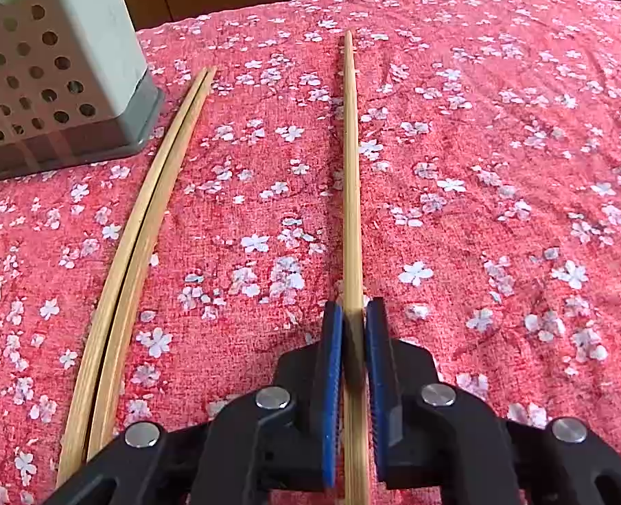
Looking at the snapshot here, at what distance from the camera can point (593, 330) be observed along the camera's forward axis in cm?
11.3

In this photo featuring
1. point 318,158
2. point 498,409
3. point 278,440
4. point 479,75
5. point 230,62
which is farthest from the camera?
point 230,62

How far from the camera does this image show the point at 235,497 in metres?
0.054

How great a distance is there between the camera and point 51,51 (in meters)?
0.149

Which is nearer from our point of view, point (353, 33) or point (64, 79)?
point (64, 79)

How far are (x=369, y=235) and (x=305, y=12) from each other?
0.665 feet

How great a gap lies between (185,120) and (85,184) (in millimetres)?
62

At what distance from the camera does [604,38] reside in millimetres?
216

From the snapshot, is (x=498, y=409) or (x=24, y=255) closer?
(x=498, y=409)

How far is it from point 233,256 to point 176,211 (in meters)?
0.039

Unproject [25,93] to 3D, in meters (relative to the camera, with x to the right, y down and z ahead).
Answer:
(-0.146, -0.074, 0.167)

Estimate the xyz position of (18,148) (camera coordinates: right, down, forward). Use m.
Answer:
(-0.171, -0.054, 0.197)

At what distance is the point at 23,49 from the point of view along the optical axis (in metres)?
0.145

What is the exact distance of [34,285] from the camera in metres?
0.160

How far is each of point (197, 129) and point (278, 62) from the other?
6.8 cm

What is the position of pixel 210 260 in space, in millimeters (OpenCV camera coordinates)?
(-37, 3, 154)

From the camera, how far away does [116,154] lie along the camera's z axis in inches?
7.86

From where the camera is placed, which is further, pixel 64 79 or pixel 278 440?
pixel 64 79

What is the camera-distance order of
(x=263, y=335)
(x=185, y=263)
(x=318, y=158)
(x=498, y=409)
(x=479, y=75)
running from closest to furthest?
1. (x=498, y=409)
2. (x=263, y=335)
3. (x=185, y=263)
4. (x=318, y=158)
5. (x=479, y=75)

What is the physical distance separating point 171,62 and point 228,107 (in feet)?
0.266

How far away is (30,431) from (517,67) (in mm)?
290

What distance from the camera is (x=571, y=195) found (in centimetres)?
14.5

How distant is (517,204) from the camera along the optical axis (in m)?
0.148
